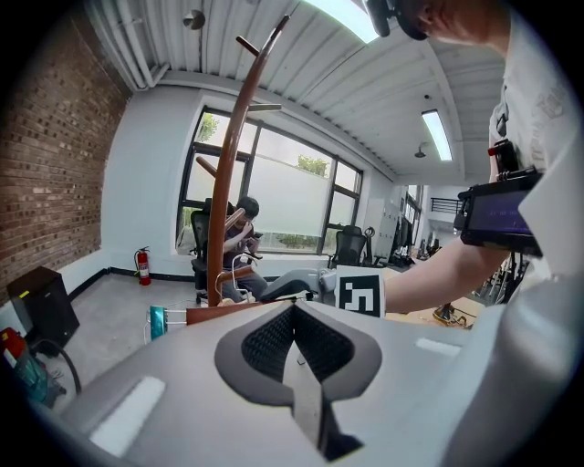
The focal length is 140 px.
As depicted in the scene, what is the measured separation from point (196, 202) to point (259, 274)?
1.44 m

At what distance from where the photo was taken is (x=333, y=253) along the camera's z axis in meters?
3.11

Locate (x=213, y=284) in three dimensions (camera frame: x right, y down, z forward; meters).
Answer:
(-0.164, 0.109, 0.257)

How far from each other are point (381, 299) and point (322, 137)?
105.80 inches

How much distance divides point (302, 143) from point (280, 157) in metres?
0.54

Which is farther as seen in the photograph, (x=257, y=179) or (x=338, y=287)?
(x=257, y=179)

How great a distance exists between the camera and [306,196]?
100.41 inches

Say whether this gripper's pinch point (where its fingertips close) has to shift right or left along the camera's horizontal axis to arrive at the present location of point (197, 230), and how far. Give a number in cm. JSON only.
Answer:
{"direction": "left", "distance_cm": 87.3}

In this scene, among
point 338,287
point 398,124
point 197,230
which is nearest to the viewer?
point 338,287

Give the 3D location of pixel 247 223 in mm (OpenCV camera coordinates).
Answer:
(-371, -75, 1147)

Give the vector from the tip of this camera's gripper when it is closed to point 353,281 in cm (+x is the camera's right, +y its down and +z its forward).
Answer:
(7.0, 0.8, 4.9)

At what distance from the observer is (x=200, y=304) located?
1.26 m

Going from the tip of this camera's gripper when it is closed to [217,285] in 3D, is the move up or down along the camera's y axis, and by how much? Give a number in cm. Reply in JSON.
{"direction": "down", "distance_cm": 5.7}

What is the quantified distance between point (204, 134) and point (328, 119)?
80.02 inches

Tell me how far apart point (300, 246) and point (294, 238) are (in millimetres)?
236

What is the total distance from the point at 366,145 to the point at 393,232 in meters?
2.13

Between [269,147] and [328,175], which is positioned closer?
[269,147]

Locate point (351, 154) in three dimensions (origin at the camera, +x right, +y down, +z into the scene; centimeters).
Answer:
(124.9, -161.3, 248.1)

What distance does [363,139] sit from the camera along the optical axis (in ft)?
7.35

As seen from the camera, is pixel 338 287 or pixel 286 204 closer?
pixel 338 287

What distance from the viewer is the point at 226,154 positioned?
9.15 inches

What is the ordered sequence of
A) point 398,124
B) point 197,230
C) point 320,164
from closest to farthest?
point 197,230 < point 398,124 < point 320,164

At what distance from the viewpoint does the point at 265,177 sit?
214.9 cm

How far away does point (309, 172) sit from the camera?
2.49 meters

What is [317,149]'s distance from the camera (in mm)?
2437

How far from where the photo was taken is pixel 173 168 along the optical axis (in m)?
1.30

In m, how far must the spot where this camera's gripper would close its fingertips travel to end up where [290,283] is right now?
0.12
